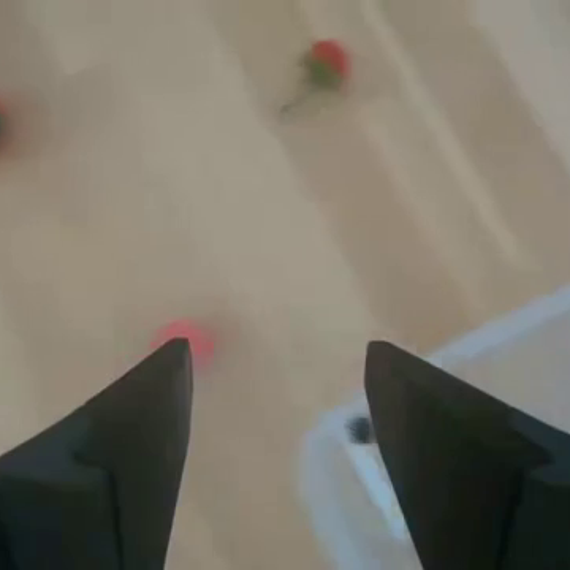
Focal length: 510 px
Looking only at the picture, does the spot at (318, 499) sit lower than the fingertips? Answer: yes
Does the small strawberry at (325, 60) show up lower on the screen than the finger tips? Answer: no
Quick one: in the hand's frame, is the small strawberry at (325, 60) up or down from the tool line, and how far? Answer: up: 7.4 centimeters
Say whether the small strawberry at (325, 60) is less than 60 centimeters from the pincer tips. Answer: yes
